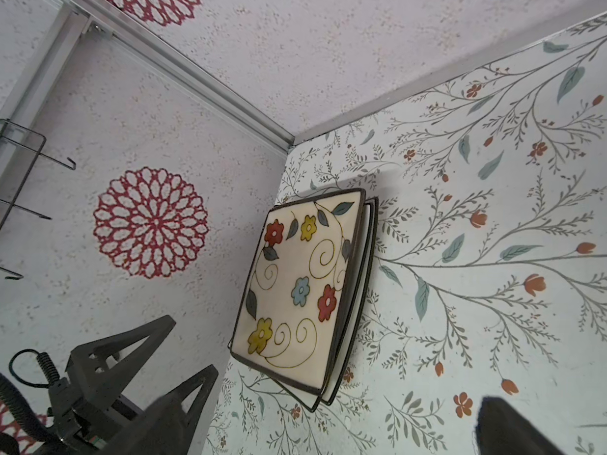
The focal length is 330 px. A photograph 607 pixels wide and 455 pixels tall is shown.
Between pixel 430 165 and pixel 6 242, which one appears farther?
pixel 6 242

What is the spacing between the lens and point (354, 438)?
1.046ft

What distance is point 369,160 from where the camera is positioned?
45.0 centimetres

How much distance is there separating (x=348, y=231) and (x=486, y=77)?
216 mm

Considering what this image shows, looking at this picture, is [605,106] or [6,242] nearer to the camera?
[605,106]

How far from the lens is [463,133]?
1.120ft

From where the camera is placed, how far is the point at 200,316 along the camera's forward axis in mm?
598

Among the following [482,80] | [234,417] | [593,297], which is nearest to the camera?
[593,297]

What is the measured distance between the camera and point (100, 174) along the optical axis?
0.527 m

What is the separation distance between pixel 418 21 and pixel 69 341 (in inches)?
23.96

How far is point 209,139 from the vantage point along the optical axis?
0.627 m

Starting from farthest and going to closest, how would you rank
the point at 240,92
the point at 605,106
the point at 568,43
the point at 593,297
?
the point at 240,92
the point at 568,43
the point at 605,106
the point at 593,297

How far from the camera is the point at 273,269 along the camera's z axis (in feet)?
1.555

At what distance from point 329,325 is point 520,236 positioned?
19.4 cm

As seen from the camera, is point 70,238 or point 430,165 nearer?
point 430,165

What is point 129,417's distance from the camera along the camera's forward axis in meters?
0.319

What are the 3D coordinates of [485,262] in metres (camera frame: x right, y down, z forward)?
(0.160, 0.029, 0.275)

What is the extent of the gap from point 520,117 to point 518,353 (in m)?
0.202

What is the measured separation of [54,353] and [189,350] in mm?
181

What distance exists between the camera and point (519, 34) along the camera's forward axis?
0.347m

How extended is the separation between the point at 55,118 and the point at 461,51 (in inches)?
21.87

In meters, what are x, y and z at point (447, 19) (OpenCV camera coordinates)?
(0.169, -0.227, 0.372)

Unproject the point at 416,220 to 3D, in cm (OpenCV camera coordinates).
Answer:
(12.5, -0.8, 35.2)
